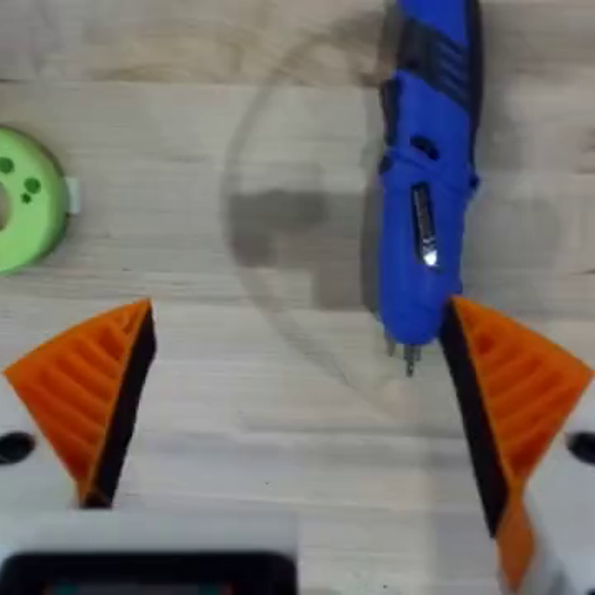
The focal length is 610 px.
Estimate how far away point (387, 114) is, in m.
0.331
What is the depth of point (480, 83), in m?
0.320
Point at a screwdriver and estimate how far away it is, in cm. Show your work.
Position in the image: (433, 88)
Edges: (380, 187), (474, 189)
Span in the image = √((474 - 380)² + (189 - 187)²) = 94 px
Actual span ≈ 5.1 cm
Depth = focal length × actual span / span in the image = 610 × 5.1 / 94 = 33.1 cm
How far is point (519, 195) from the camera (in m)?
0.361
